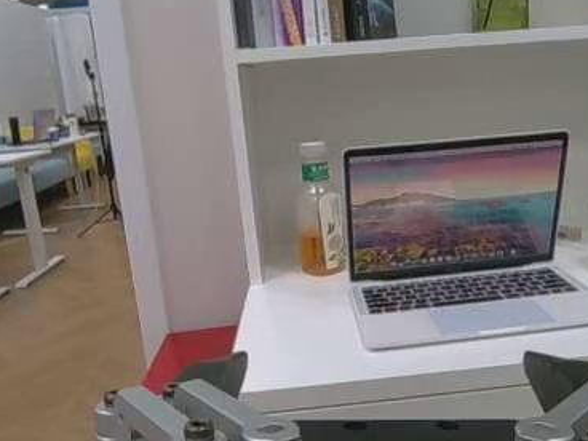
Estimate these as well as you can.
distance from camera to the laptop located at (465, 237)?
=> approx. 33.6 in
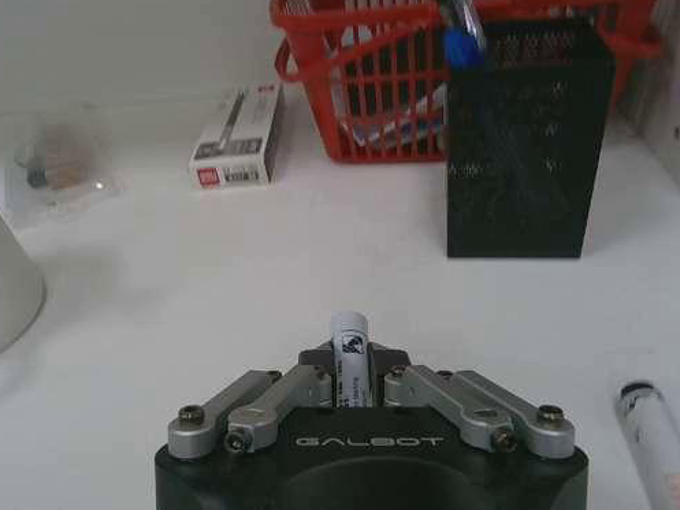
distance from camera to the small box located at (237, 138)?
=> approx. 15.8 in
